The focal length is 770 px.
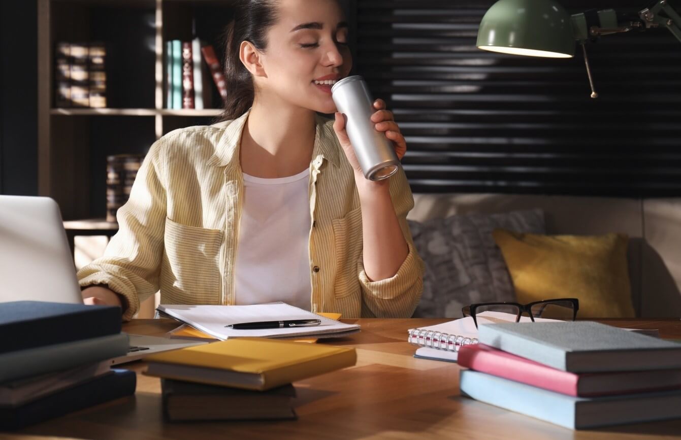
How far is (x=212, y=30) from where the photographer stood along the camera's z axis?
11.0 feet

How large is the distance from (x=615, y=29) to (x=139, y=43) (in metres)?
2.36

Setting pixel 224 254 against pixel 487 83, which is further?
pixel 487 83

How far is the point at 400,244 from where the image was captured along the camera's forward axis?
1586 mm

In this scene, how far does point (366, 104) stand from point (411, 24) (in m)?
2.27

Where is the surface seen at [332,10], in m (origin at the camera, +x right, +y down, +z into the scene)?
(-0.02, -0.45, 1.67)

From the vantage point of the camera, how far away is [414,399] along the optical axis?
2.78 feet

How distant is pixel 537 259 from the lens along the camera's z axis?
2.70 m

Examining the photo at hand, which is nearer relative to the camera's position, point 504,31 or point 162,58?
point 504,31

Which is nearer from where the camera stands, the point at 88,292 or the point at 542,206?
the point at 88,292

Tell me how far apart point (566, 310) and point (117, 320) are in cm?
67

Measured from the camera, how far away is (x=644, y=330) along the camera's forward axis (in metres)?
1.14

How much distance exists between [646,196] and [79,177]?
7.95 ft

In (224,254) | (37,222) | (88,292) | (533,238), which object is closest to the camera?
(37,222)

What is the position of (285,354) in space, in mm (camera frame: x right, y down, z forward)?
(-57, 140, 797)

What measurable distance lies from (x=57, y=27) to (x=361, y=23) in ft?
4.12

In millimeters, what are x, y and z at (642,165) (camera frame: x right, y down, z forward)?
(1254, -226, 3207)

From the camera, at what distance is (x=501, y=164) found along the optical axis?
128 inches

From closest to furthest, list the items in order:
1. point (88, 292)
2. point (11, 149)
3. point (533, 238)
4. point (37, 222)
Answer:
point (37, 222), point (88, 292), point (533, 238), point (11, 149)

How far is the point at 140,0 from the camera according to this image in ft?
10.4

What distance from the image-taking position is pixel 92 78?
314 centimetres

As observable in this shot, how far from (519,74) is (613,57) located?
386 millimetres

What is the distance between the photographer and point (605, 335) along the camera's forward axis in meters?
0.80
